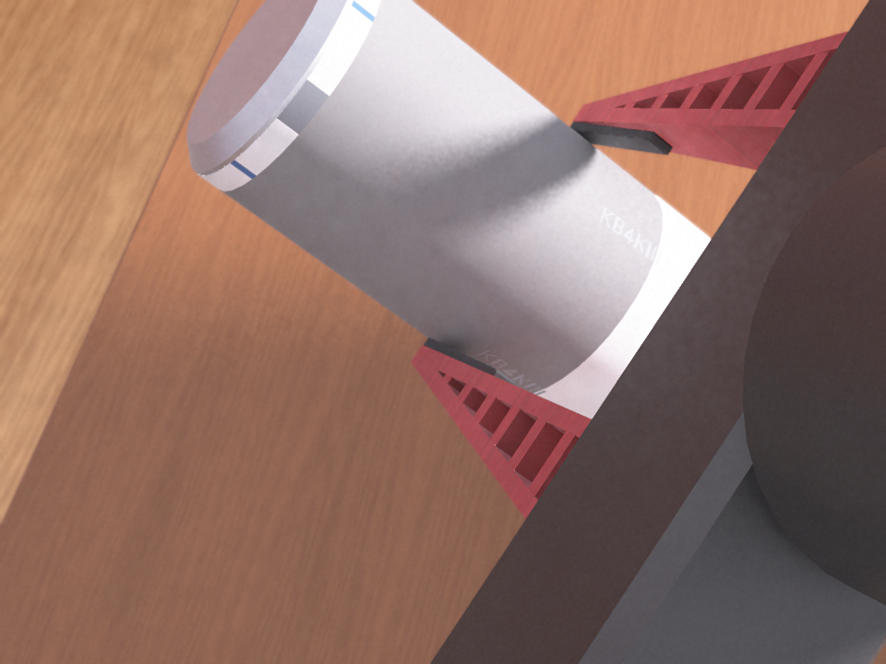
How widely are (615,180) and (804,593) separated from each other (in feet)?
0.479

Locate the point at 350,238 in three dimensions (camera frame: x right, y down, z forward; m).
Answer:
(-0.018, -0.018, 0.354)

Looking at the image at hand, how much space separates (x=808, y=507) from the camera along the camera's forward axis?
223 mm

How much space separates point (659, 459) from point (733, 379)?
1.5 centimetres

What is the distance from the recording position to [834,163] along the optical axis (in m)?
0.256

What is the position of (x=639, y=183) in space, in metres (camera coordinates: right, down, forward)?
(0.041, -0.031, 0.383)

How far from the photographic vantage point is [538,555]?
0.851 ft

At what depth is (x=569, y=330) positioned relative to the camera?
1.199ft

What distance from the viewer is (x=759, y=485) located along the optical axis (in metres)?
0.237

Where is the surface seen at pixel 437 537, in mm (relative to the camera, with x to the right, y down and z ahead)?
(-2, 81, 719)

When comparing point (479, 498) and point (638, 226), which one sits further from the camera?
point (479, 498)

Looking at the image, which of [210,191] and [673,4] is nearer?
[210,191]

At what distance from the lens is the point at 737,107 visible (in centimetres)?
32.5

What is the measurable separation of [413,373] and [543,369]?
40.0 centimetres

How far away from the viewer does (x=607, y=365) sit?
0.370 meters

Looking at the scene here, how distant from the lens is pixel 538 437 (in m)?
0.306

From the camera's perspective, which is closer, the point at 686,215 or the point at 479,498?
the point at 479,498

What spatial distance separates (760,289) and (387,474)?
1.621 ft

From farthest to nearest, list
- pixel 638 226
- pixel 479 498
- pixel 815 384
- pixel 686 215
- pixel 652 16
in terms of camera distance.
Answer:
pixel 652 16, pixel 686 215, pixel 479 498, pixel 638 226, pixel 815 384

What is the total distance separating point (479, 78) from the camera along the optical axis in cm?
35.7

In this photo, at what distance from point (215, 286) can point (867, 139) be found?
0.570 m

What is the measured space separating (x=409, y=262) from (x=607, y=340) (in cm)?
4.4

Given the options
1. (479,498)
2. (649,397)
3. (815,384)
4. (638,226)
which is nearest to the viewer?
(815,384)
